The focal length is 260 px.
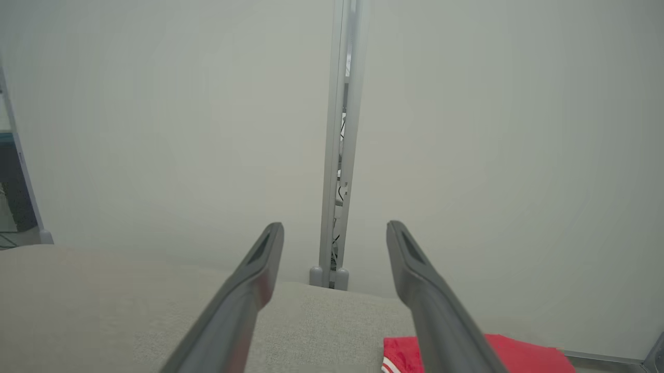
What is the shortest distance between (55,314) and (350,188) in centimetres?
57.2

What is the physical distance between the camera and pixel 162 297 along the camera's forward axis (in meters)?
0.380

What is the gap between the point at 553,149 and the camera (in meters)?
0.555

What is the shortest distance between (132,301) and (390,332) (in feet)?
1.228

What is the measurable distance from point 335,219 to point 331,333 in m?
0.391

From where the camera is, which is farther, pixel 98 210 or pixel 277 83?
pixel 98 210

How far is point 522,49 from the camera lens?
51.2 cm

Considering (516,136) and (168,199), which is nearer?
(516,136)

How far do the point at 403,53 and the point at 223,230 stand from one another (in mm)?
644

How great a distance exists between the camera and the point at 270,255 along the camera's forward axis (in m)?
0.086

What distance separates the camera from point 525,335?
39.0 centimetres

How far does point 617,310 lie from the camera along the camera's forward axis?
638 millimetres

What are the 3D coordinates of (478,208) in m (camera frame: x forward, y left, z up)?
(0.623, -0.357, -0.003)

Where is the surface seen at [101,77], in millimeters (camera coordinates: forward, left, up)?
(652, 611, 344)

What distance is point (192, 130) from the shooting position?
0.664m

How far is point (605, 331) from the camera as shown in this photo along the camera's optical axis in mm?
661

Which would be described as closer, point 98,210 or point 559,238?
point 559,238

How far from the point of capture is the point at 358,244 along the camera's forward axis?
0.709m

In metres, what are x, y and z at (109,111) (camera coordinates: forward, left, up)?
(0.677, 0.607, 0.260)

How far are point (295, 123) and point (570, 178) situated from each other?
0.651m

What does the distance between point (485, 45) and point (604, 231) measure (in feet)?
1.709
